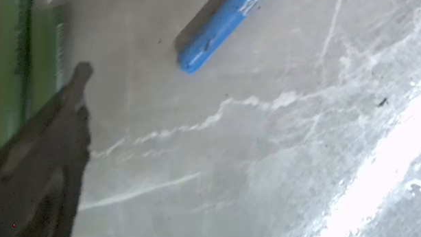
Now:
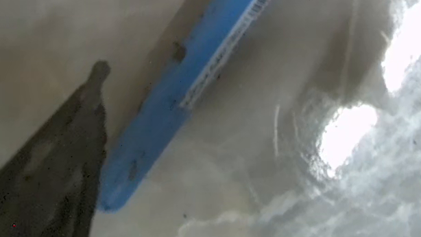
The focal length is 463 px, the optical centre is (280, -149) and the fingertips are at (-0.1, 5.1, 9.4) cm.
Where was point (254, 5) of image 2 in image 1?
out of view
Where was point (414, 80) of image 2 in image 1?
[375, 32]
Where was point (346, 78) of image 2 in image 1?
[334, 23]
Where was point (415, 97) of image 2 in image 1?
[376, 43]
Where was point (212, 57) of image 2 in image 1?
out of view
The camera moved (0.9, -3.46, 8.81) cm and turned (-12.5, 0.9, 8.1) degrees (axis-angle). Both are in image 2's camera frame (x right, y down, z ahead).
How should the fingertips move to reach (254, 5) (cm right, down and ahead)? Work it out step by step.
Same point in image 1: out of view, so can't triangulate
Estimated depth ≈ 10.7 cm
Right of the camera ≈ -0.6 cm
Down from the camera ≈ 3.3 cm
From the fingertips = (right, down, depth) − fingertips = (-0.6, 3.3, 10.7) − (-0.1, 5.1, 9.4) = (-0.5, -1.8, 1.3) cm
If I closed now, would that point be between the fingertips? no
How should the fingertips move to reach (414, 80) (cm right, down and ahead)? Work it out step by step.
Same point in image 1: (375, 32)
Lens distortion: small
Without the rotation = (375, 32) rotated by (12.5, -0.9, -8.1) degrees = (379, -90)
Disparity in y = -90 − 80 = -170 px
Pixels from centre = -90 − (-149) = 59 px
Depth = (focal length × move down − pixels from centre × move ahead) / disparity = (463 × (-3.46) − 59 × 8.81) / (-170) = (-1601.98 − 519.79) / (-170) = -2121.77 / (-170) = 12.5 cm
Right of the camera ≈ 3.6 cm
Down from the camera ≈ 5.8 cm
From the fingertips = (right, down, depth) − fingertips = (3.6, 5.8, 12.5) − (-0.1, 5.1, 9.4) = (3.7, 0.7, 3.1) cm
If I closed now, would that point be between the fingertips? no
